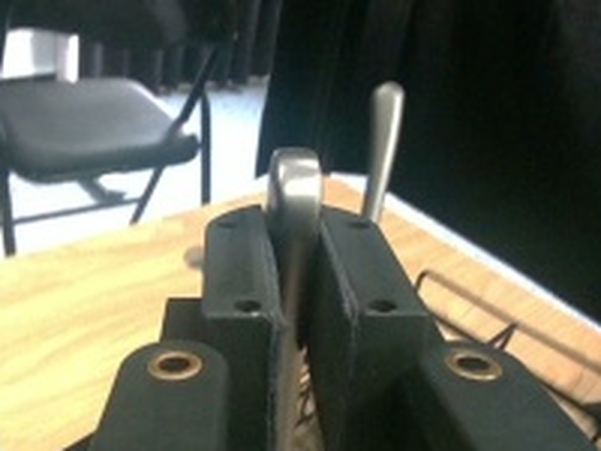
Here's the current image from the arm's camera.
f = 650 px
### What's the as-the-crow-flies distance from the surface at (x=22, y=196) to the knife seen at (x=286, y=202)?
about 1.80 metres

### Taking depth into account, what's the distance between the surface at (x=22, y=97) and the surface at (x=536, y=10)?
about 1.07 metres

### What is the distance between the surface at (x=446, y=233) and the surface at (x=476, y=70), measured point to point?
about 0.42 metres

### Which is further off, the knife seen at (x=286, y=202) or the surface at (x=476, y=70)?
the surface at (x=476, y=70)

### Tell me how far into the scene the surface at (x=371, y=257) sits, measured from the camera.
about 0.09 metres

### Camera-to-surface at (x=22, y=97) range?
about 1.25 metres

### What depth would a depth sensor at the camera report for the surface at (x=446, y=233)?
about 1.74 metres

### checking depth order, the surface at (x=536, y=10) or the surface at (x=22, y=196) nearer the camera?
the surface at (x=536, y=10)

